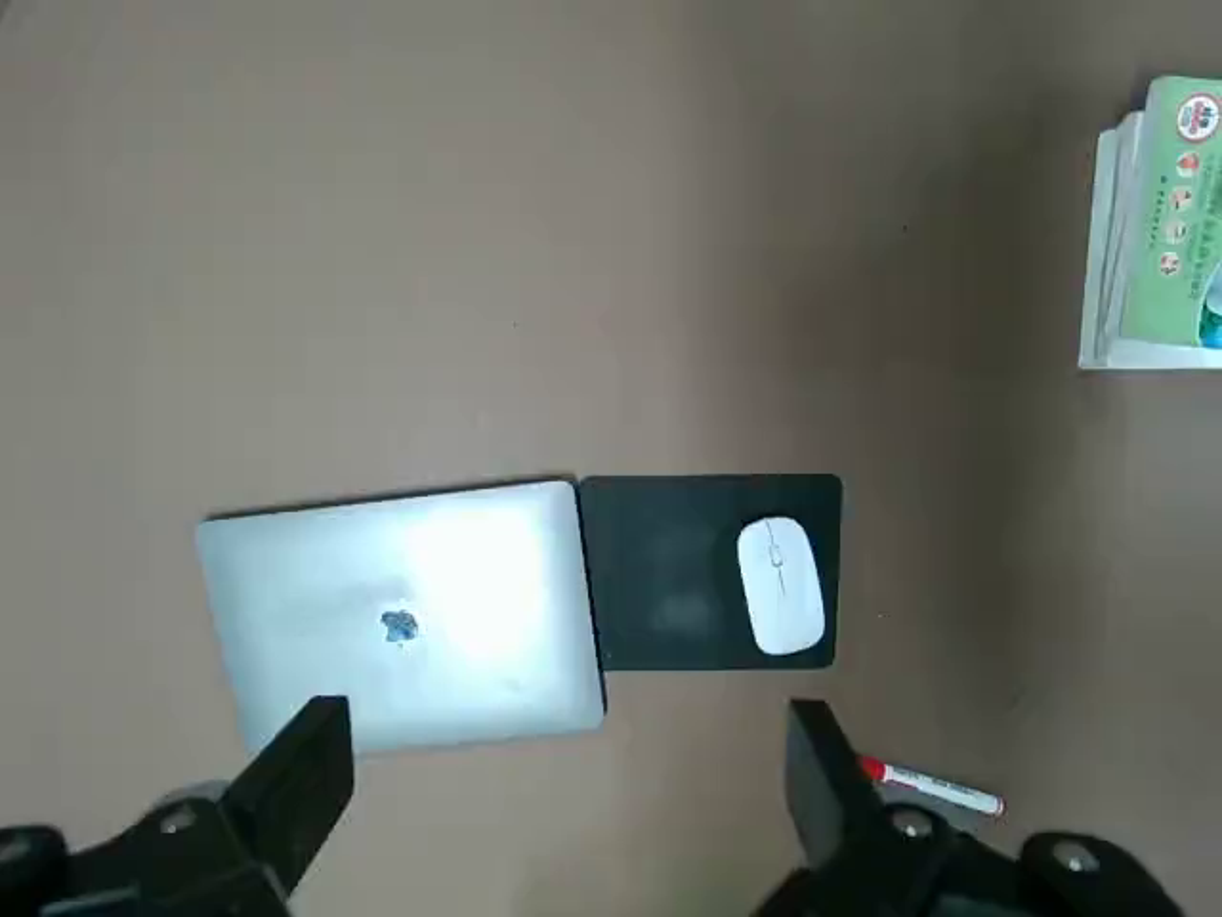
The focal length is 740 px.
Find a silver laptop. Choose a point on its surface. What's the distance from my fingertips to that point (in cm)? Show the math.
Where the fingertips would meet: pixel (575, 709), depth ≈ 15.6 cm
Silver laptop: pixel (434, 610), depth ≈ 59.4 cm
Forward = object depth - fingertip depth = 59.4 - 15.6 = 43.8 cm
Right of the fingertips ≈ -13.6 cm
Down from the fingertips ≈ 6.3 cm
Straight-line distance = √(forward² + right² + down²) = √(43.8² + (-13.6)² + 6.3²) = 46.3 cm
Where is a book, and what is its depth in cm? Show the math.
Location: (1152, 291)
Edges: (1150, 86), (1150, 367)
Size in the image = 367 - 86 = 281 px
True size ≈ 18.9 cm
Depth = focal length · true size / size in the image = 740 · 18.9 / 281 = 49.8 cm
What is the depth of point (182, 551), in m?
0.597
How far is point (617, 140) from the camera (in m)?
0.540
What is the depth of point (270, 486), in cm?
58.7
